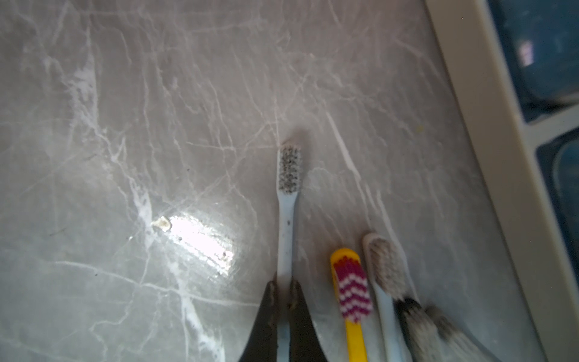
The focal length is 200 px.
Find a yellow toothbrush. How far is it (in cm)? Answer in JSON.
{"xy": [348, 275], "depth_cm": 7.9}
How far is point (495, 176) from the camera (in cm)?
8.5
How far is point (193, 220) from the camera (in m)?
0.096
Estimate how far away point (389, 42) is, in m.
0.088
